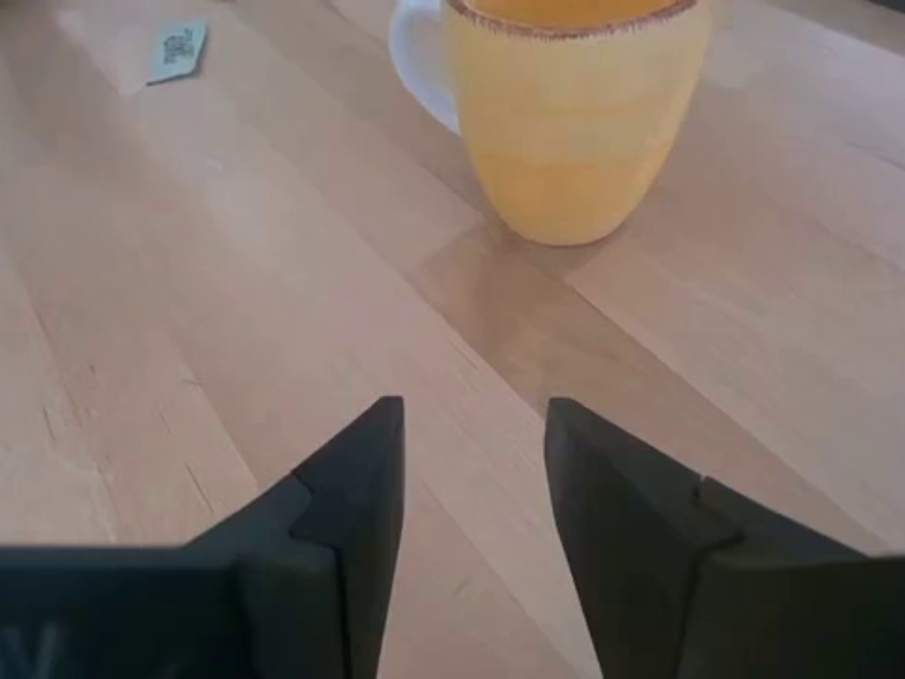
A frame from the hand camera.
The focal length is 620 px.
In the photo, the mug is found to the right of the gripper.
The TCP, moving up or down in the tool frame to center on the mug, needs to go 6.4 cm up.
